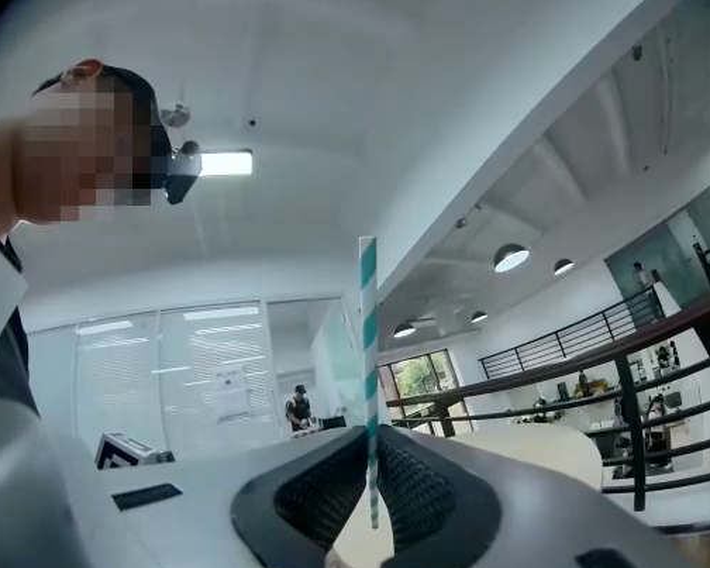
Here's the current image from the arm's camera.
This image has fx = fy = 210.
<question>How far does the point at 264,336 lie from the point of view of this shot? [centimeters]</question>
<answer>187.0 centimeters</answer>
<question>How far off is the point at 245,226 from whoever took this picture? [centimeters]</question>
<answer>242.9 centimeters</answer>
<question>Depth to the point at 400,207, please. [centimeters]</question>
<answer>173.5 centimeters</answer>
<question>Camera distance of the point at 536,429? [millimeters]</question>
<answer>620 millimeters</answer>
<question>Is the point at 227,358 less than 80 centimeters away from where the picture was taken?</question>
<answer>no</answer>
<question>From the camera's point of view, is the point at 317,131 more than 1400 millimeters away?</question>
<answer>yes</answer>
